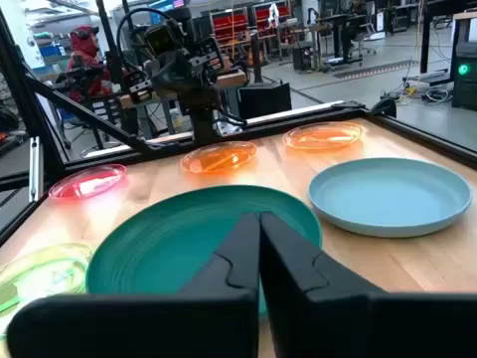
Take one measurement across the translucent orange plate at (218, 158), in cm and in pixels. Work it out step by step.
Actual size ≈ 15.4 cm
Opposite edges: (181, 164), (256, 152)
Size in the image = √((256 - 181)² + (164 - 152)²) = 76 px
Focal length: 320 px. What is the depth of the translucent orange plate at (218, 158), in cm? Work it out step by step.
Distance = focal length · actual size / size in the image = 320 · 15.4 / 76 = 64.8 cm
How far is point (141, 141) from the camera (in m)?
0.761
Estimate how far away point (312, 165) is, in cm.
55.9
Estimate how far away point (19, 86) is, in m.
0.675
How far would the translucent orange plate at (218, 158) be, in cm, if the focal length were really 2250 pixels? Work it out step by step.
Distance = focal length · actual size / size in the image = 2250 · 15.4 / 76 = 455.9 cm
